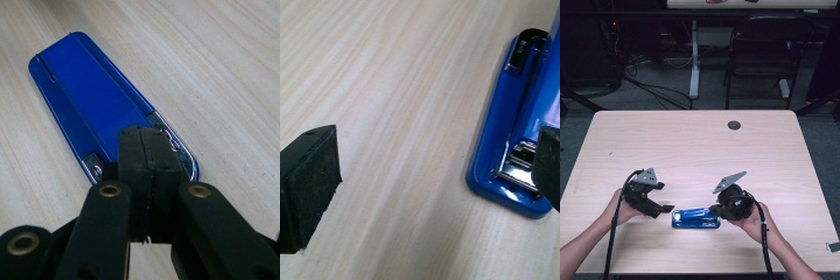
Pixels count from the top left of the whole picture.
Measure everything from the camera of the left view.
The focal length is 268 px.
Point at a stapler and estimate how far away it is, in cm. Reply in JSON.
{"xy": [96, 102], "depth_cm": 16.5}
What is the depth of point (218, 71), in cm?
17.9
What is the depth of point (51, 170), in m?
0.169
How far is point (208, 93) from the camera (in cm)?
17.4
